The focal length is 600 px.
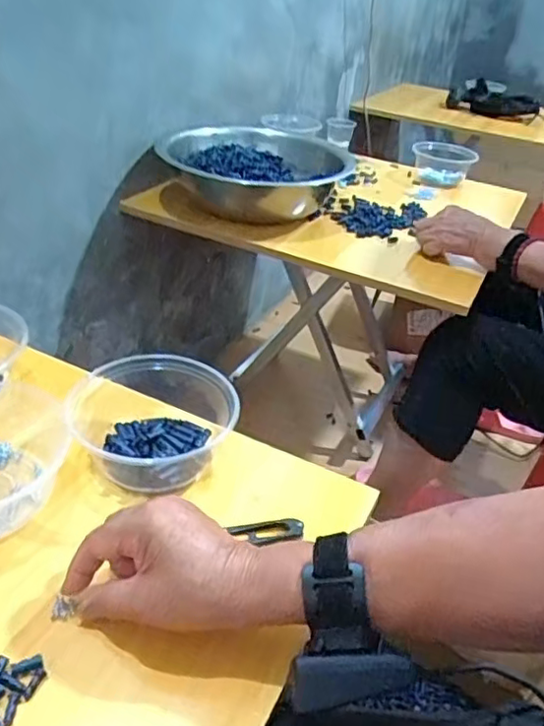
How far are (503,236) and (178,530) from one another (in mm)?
700

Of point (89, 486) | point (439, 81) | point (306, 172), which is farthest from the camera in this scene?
point (439, 81)

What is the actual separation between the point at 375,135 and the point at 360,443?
39.81 inches

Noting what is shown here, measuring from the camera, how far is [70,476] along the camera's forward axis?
490mm

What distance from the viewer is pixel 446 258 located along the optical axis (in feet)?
3.019

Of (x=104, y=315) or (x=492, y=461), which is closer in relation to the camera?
(x=104, y=315)

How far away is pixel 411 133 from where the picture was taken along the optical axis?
1.813 meters

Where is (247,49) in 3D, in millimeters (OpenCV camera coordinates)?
(-48, -614, 1182)

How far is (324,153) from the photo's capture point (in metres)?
1.035

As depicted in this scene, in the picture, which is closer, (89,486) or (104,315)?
(89,486)

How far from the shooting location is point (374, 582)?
341mm

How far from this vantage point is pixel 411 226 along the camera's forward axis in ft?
3.303

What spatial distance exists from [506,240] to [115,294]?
649 millimetres

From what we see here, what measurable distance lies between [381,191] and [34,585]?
3.108 feet

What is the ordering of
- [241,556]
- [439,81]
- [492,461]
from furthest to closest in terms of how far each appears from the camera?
[439,81] → [492,461] → [241,556]

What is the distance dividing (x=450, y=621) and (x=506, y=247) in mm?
668

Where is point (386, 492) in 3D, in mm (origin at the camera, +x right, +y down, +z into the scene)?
(196, 221, 1030)

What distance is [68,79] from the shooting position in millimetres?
867

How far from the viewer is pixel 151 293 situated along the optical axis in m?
1.158

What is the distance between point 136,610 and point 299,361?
3.846 feet

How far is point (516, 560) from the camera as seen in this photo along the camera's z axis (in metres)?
0.316

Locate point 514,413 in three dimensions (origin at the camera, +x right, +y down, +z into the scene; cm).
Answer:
(36.5, 7.5, 90.0)
